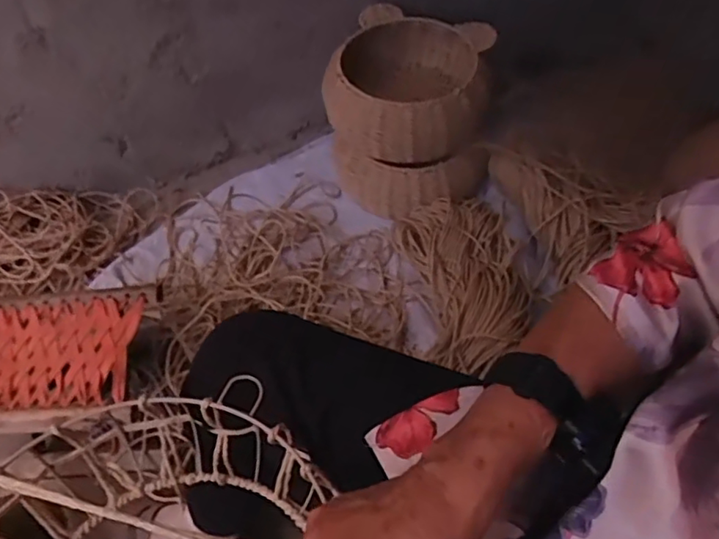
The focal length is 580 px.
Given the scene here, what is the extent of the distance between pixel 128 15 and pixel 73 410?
2.253 ft

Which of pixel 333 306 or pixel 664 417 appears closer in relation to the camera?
pixel 664 417

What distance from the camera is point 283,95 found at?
1.302 m

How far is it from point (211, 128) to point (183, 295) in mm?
412

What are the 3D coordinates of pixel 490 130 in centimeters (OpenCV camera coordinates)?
(25.9, -27.6, 115.0)

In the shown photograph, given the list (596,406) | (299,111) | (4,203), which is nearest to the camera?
(596,406)

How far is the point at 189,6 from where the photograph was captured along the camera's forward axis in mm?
1052

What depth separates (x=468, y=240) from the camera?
1.081 metres

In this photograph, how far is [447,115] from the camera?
3.539 feet

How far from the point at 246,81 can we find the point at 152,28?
8.91 inches

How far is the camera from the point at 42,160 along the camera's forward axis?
116.2 centimetres

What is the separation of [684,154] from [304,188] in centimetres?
75.1

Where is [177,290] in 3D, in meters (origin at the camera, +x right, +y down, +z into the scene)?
(-0.330, 0.038, 1.048)

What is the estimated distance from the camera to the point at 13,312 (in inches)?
34.39

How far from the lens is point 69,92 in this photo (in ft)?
3.550

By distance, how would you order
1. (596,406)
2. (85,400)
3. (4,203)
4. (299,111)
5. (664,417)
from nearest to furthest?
(664,417), (596,406), (85,400), (4,203), (299,111)

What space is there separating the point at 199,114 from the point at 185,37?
182mm

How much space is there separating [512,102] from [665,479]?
1035 mm

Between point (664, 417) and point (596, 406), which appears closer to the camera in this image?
point (664, 417)

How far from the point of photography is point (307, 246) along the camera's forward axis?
1.166 metres

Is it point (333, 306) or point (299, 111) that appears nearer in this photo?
point (333, 306)

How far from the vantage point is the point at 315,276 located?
110.1 cm

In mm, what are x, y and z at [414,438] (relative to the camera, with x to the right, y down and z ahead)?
(38, 118, 408)
